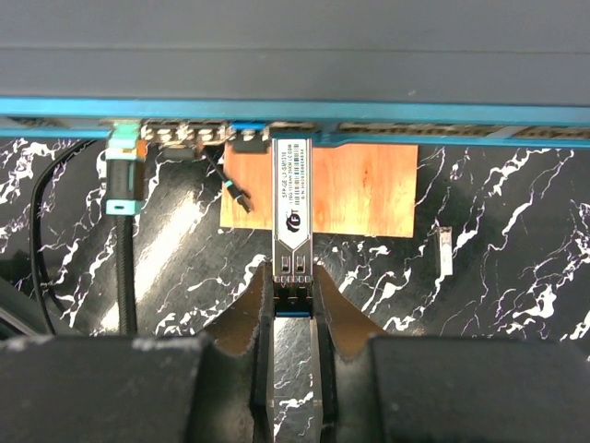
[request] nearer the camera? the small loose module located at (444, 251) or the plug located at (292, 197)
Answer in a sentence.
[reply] Depth-wise, of the small loose module located at (444, 251) and the plug located at (292, 197), the nearer is the plug.
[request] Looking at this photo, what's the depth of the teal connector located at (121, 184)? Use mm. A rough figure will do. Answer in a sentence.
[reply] The picture puts the teal connector located at (121, 184) at a depth of 133 mm.
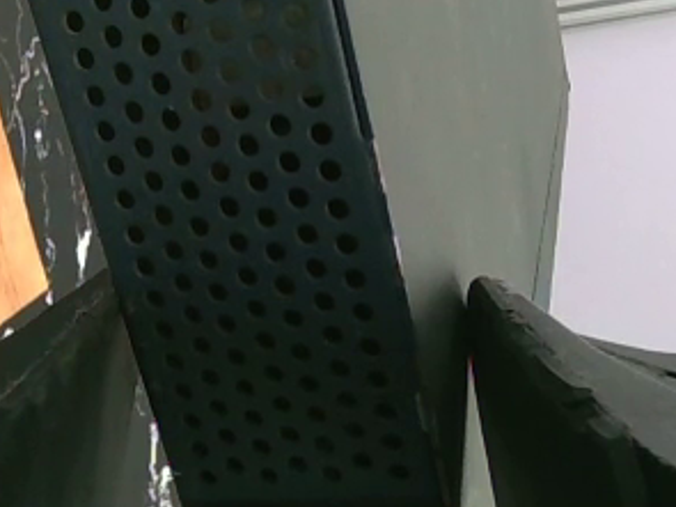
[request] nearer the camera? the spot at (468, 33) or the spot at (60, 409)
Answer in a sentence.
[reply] Depth-wise, of the spot at (468, 33) and the spot at (60, 409), the nearer is the spot at (60, 409).
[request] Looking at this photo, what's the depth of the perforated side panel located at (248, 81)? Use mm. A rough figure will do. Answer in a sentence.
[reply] The picture puts the perforated side panel located at (248, 81) at a depth of 110 mm.
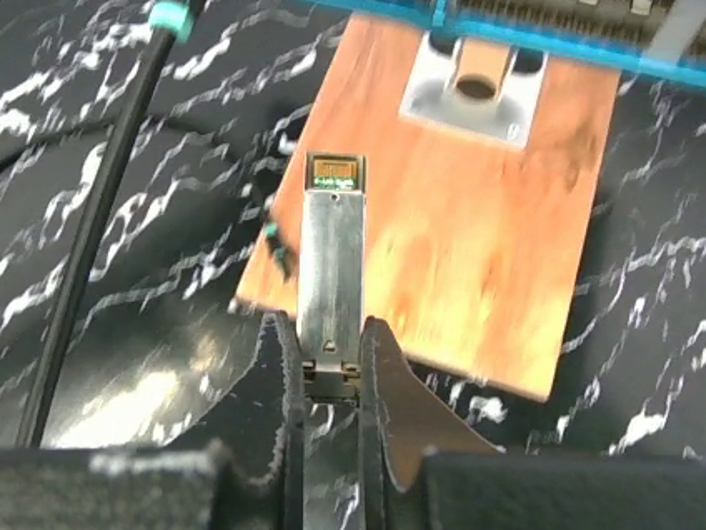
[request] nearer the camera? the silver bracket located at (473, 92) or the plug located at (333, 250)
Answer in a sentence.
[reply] Depth-wise, of the silver bracket located at (473, 92) and the plug located at (333, 250), the nearer is the plug.
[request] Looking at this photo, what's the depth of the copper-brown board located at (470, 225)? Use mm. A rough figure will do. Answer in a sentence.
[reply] The picture puts the copper-brown board located at (470, 225) at a depth of 470 mm.
